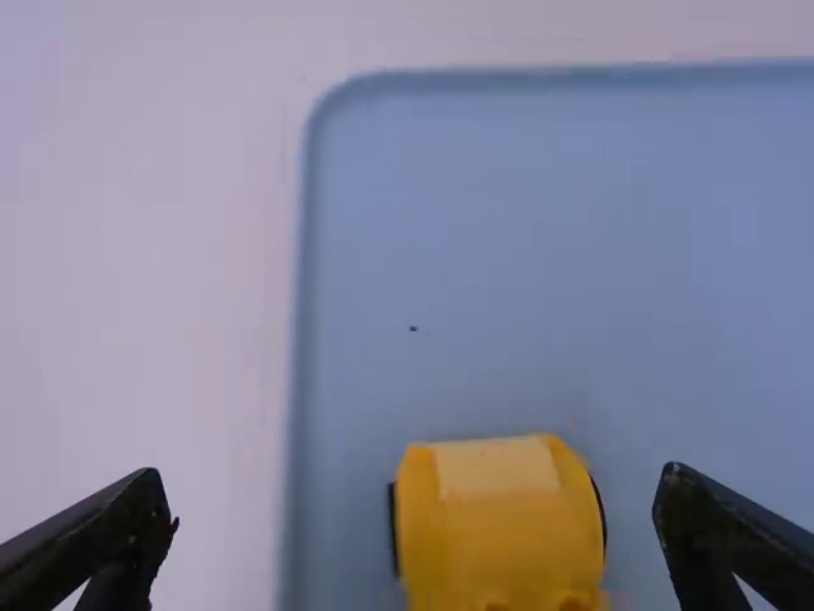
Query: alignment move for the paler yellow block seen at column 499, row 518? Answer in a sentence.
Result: Adjust 2.3 cm right and 3.3 cm down.
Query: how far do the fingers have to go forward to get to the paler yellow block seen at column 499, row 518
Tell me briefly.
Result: About 2.3 cm.
